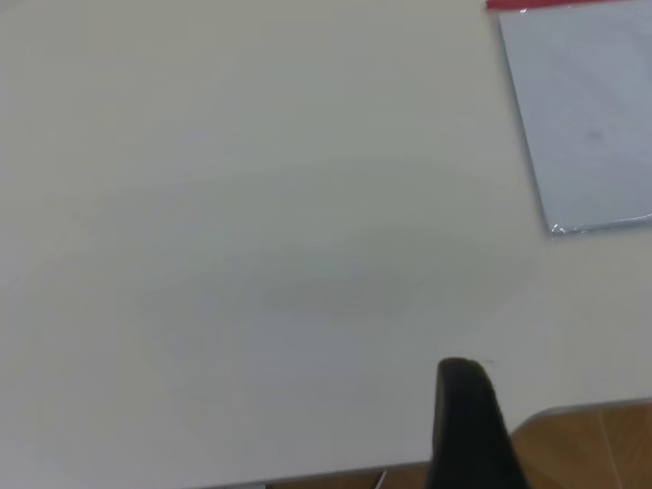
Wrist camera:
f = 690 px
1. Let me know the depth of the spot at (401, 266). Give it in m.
About 0.511 m
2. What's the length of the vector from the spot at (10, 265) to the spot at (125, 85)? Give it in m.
About 0.180 m
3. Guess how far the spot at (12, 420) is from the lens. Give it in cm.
About 48.3 cm
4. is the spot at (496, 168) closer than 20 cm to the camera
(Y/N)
N
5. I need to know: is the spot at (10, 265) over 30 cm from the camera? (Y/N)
Y
